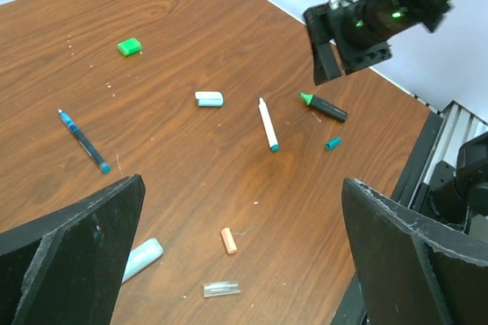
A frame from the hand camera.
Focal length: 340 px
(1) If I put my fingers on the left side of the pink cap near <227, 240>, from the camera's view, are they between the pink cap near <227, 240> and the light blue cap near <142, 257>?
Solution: yes
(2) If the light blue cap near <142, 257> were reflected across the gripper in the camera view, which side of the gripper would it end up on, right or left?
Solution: right
